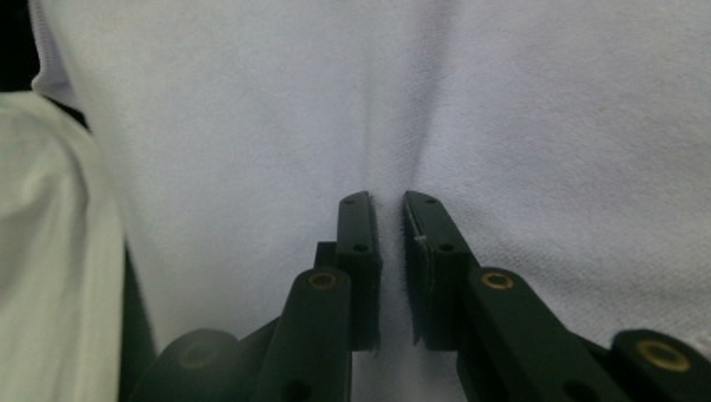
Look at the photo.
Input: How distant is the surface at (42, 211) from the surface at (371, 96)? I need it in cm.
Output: The actual distance between the surface at (371, 96) and the surface at (42, 211) is close to 19.6 cm.
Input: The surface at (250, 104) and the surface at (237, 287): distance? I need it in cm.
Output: Straight-line distance, the surface at (250, 104) to the surface at (237, 287): 8.1 cm.
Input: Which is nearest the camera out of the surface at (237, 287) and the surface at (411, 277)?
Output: Comparing the surface at (237, 287) and the surface at (411, 277), the smaller distance from the camera belongs to the surface at (411, 277).
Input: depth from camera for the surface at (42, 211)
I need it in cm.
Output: From the look of it, the surface at (42, 211) is 20.2 cm from the camera.
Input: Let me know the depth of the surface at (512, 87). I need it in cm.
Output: In camera coordinates, the surface at (512, 87) has a depth of 13.0 cm.
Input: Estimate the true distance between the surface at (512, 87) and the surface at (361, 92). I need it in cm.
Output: A straight line from the surface at (512, 87) to the surface at (361, 92) would be 5.7 cm long.
